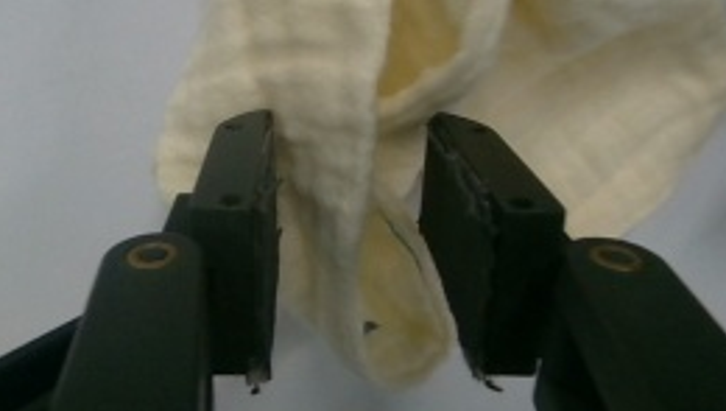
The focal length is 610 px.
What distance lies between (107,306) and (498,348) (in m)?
0.05

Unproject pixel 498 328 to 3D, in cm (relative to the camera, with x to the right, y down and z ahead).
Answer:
(1.8, 1.7, 8.5)

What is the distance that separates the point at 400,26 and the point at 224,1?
32 millimetres

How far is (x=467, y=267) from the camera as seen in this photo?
0.09m

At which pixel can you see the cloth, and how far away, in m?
(445, 23), 0.099 m

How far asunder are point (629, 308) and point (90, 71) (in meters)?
0.13

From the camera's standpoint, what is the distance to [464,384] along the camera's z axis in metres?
0.15

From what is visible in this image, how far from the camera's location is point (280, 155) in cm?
11.0

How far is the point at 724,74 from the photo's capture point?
0.434ft

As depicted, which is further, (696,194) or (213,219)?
(696,194)

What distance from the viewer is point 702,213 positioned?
16.9 centimetres

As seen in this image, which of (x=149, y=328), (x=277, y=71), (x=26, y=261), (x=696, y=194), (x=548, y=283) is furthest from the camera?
(x=696, y=194)

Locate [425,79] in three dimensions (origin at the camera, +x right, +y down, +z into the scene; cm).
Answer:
(1.0, -2.1, 10.2)

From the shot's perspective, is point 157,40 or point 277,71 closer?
point 277,71

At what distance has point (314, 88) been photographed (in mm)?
101

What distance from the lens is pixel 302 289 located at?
124 mm

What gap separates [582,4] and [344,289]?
0.211 ft

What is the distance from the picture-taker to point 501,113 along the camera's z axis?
132 mm
